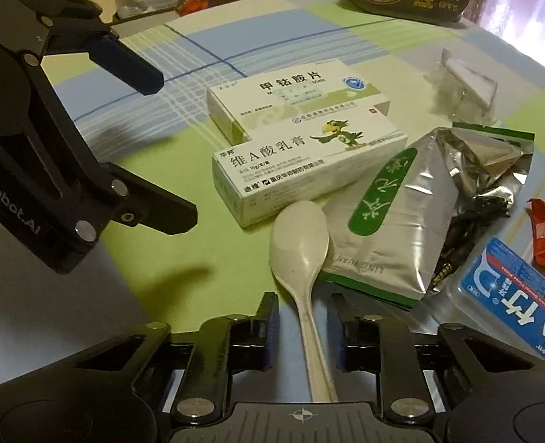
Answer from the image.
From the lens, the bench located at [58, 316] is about 16.3 cm away.
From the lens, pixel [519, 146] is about 20.6 cm away.
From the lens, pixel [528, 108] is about 33.2 cm away.
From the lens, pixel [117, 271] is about 18.3 cm away.
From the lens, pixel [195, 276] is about 18.6 cm away.
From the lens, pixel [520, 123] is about 30.9 cm away.
